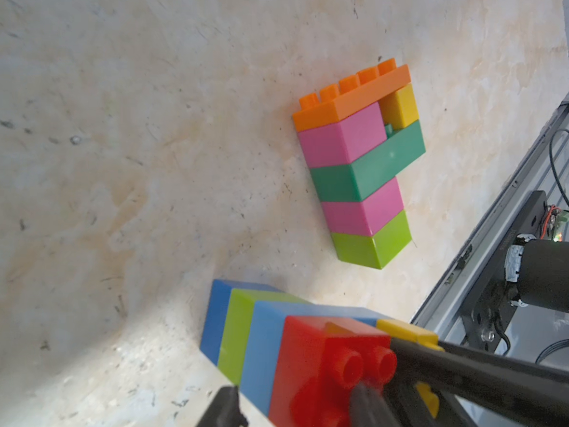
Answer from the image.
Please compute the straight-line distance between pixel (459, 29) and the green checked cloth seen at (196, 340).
There isn't a green checked cloth in this view.
Give me the depth of the red brick seen at (313, 372).
Roughly 9cm.
